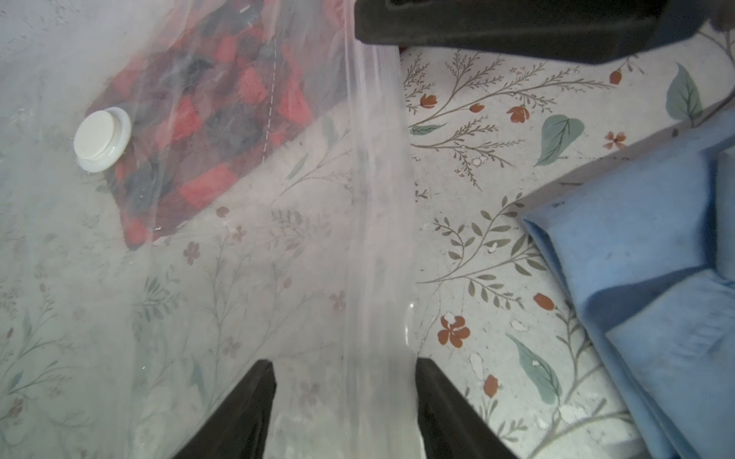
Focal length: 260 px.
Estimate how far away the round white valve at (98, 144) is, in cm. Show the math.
Actual size ~ 6.3 cm
Edge pixels: (84, 170), (119, 107)
Size in pixels = sqrt((119 - 84)**2 + (170 - 107)**2) = 72 px
Distance from the camera = focal length * actual size / size in pixels = 260 * 6.3 / 72 = 22.8 cm
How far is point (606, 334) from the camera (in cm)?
11.9
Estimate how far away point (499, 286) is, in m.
0.14
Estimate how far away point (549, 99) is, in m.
0.15
